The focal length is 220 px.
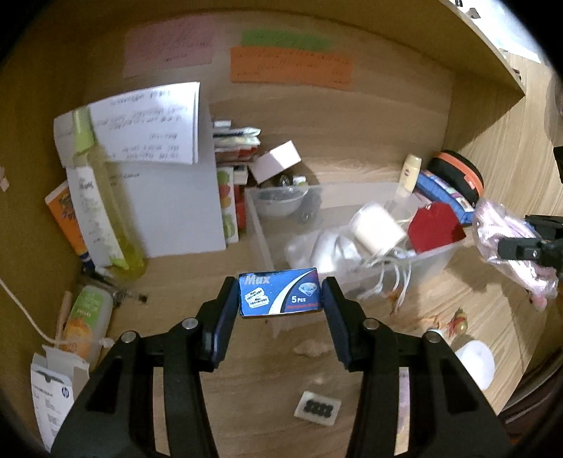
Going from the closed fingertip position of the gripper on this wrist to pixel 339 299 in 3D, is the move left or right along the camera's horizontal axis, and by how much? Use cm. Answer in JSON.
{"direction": "right", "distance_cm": 2.7}

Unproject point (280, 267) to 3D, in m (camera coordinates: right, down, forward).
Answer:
(-0.001, 0.049, 0.266)

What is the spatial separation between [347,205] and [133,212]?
0.30 metres

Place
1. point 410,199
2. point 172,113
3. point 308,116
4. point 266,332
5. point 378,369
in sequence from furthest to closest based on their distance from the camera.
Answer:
point 308,116
point 410,199
point 266,332
point 172,113
point 378,369

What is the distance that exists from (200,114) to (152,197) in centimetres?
11.7

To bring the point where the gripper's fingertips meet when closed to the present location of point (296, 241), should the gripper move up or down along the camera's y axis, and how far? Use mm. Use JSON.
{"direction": "up", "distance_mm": 24}

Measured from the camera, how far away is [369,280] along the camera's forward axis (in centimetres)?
17.2

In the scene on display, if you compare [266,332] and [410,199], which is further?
[410,199]

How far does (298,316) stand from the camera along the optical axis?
18.3cm

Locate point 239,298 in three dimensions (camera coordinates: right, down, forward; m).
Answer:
(-0.023, 0.039, 0.114)

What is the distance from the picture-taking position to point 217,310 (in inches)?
3.44

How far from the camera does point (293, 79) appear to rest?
28.9 centimetres

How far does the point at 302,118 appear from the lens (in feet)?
1.09

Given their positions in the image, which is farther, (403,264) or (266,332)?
(266,332)

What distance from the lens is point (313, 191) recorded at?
292 mm

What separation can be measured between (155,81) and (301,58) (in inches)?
9.06

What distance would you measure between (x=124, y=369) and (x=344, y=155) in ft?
1.42

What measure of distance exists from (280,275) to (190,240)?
0.624 feet

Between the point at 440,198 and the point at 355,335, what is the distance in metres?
0.42

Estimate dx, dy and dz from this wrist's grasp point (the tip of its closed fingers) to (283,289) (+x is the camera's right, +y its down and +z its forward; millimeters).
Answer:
(1, -1, -15)

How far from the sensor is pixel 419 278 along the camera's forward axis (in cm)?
22.6

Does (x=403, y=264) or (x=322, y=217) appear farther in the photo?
(x=322, y=217)

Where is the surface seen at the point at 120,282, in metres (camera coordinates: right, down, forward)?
(-0.208, 0.070, 0.216)

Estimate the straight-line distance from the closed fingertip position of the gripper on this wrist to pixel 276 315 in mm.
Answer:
23

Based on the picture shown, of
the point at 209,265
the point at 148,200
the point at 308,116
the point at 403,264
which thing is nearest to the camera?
the point at 403,264

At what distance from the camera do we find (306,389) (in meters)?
0.15

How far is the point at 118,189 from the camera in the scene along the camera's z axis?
0.20m
